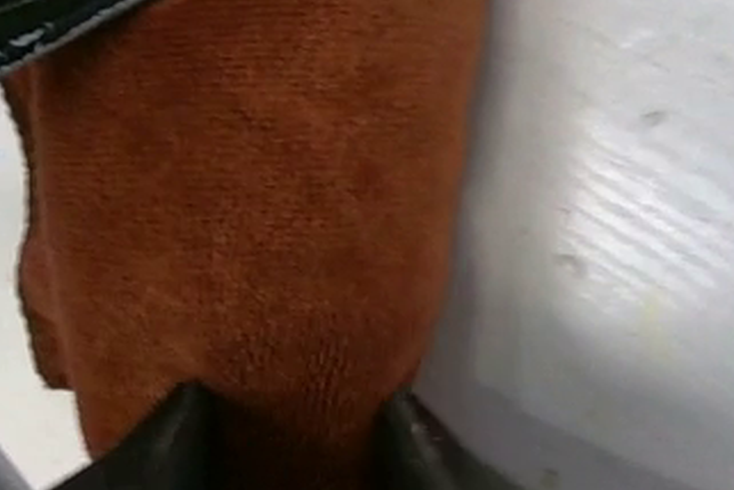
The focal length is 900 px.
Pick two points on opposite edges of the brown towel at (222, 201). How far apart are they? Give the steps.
Physical size ≈ 6.6 cm
Edge pixels: (31, 173), (449, 236)
Size in the image = √((449 - 31)² + (236 - 173)²) = 423 px
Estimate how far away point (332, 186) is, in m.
0.12
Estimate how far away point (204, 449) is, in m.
0.14
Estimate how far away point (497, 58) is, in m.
0.14
